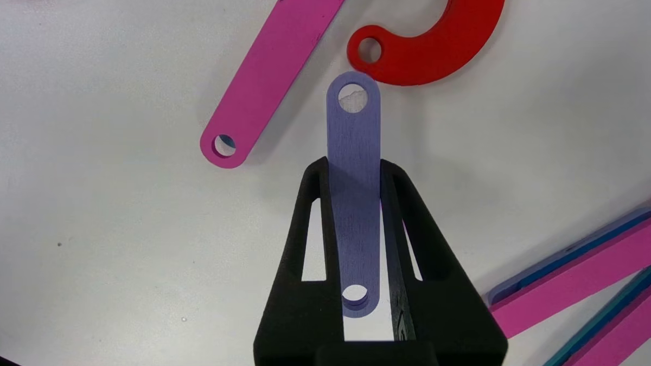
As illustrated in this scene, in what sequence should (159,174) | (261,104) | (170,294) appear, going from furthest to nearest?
(170,294), (159,174), (261,104)

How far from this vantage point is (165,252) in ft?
0.560

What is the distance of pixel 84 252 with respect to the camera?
0.170 meters

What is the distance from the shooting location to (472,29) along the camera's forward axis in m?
0.131

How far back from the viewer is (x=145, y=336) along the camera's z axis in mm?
187

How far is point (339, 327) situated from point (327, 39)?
11.1 centimetres

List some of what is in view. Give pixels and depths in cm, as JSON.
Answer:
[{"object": "short lilac strip", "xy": [353, 132], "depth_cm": 11.6}, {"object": "long pink strip", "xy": [271, 71], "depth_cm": 13.3}, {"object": "red curve", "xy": [435, 45], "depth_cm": 13.3}]

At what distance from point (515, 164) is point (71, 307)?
230 millimetres

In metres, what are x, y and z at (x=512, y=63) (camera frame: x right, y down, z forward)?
(0.077, -0.049, 0.142)

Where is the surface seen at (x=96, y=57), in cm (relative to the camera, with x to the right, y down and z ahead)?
(-9.3, -5.1, 14.1)

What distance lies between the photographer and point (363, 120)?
0.378 ft

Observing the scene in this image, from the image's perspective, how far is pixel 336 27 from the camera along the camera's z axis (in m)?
0.138

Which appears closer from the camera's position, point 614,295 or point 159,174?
point 159,174

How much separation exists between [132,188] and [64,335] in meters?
0.097

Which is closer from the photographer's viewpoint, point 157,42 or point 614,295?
point 157,42

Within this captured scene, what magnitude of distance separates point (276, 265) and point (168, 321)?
0.223 feet

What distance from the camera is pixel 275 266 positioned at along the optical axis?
0.569 ft

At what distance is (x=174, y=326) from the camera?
185 mm
